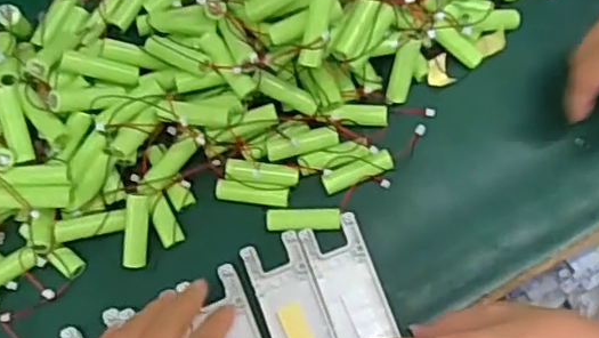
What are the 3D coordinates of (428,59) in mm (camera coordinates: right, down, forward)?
(91, -77, 478)

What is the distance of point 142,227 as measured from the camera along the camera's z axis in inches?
18.48

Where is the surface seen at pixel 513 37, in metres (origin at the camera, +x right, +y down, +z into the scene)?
(0.153, -0.094, 0.477)

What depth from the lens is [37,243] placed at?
46.3cm

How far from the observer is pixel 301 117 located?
477mm

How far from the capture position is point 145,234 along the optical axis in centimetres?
47.1

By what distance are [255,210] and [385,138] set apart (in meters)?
0.103

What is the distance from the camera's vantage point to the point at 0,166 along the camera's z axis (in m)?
0.441

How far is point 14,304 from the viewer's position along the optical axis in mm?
485

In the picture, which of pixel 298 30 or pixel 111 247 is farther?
pixel 111 247

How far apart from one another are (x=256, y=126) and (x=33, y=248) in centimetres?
16.5

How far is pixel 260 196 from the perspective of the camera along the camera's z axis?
0.466 meters

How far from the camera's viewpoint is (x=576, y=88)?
0.408m

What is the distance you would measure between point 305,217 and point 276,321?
0.233ft

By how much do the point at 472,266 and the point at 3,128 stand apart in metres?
0.319

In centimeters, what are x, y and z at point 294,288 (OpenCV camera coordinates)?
(-0.3, 8.0, 46.1)

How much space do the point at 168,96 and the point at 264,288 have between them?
0.143 m

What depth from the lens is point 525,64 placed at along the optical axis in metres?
0.476

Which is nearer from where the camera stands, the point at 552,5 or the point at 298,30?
the point at 298,30

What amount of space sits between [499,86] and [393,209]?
0.383 ft
